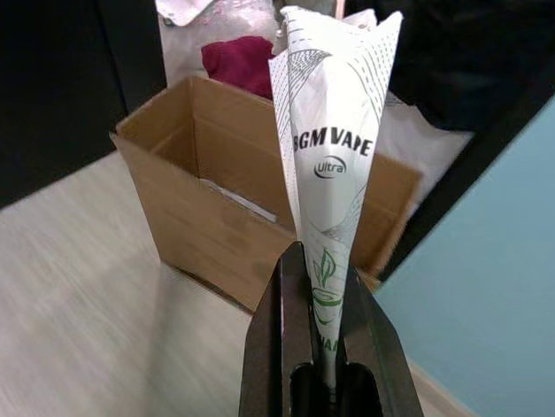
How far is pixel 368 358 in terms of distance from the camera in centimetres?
6.5

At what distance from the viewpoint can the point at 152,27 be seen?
86.4cm

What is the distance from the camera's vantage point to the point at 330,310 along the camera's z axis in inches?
2.68

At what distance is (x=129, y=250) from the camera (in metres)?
0.839

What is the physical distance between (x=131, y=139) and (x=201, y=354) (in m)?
0.453

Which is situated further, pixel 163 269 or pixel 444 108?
pixel 163 269

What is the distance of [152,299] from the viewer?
78.3 centimetres

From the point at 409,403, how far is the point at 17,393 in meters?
0.840

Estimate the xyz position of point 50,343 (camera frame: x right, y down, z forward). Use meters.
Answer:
(-0.451, 0.268, 0.712)

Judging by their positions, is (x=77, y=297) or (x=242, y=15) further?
(x=242, y=15)

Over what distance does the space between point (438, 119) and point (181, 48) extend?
855 millimetres

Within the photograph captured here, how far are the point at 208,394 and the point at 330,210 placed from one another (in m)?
0.743

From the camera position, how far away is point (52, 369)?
2.262 ft

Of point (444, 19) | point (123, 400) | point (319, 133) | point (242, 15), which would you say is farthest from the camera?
point (242, 15)

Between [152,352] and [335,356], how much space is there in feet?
2.478

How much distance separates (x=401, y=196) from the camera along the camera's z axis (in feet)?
1.692

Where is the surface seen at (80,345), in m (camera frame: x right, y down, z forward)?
(-0.395, 0.274, 0.717)

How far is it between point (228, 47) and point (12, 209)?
28.14 inches

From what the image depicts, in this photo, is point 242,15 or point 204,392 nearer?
point 204,392

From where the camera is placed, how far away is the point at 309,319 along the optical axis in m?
0.070

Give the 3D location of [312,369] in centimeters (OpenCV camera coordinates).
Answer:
(0.6, 2.8, 6.3)

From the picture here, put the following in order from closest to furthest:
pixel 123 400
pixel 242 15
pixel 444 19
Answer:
pixel 444 19 → pixel 123 400 → pixel 242 15

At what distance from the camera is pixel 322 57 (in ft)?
0.212
